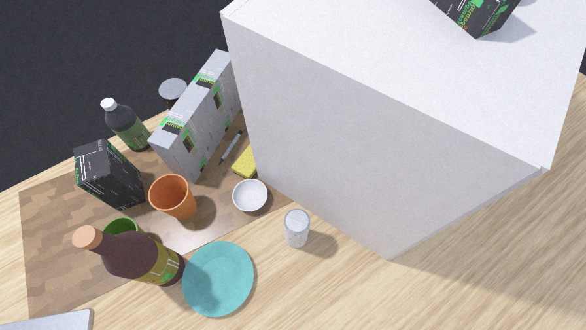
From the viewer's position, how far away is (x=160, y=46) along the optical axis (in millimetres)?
2213

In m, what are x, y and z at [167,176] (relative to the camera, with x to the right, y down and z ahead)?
(-0.281, 0.026, 0.648)

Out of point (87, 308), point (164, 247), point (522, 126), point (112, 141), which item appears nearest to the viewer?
point (522, 126)

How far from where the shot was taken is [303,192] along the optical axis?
643 mm

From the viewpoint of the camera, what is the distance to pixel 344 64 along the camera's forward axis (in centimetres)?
31.2

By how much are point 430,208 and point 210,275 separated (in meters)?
0.486

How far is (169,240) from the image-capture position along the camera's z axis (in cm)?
68.5

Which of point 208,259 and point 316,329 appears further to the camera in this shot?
point 208,259

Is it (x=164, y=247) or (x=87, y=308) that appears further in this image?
(x=87, y=308)

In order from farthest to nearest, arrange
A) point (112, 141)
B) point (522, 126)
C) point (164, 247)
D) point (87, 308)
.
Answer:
point (112, 141)
point (87, 308)
point (164, 247)
point (522, 126)

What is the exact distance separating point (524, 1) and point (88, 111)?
7.456ft

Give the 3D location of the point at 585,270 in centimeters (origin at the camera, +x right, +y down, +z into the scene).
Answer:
(66.9, 24.1, 66.2)

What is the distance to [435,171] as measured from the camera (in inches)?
13.30

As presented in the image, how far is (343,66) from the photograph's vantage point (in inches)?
12.24

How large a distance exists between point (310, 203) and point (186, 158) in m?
0.308

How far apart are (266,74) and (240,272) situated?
1.491 ft

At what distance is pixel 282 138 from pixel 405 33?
0.247m

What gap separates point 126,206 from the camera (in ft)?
2.336

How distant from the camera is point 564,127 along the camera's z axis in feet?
2.778

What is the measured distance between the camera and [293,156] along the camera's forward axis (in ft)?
1.753

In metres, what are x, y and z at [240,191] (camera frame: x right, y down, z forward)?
(-0.133, 0.067, 0.732)

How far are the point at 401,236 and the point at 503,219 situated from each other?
1.237 ft

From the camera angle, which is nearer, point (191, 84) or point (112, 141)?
point (191, 84)
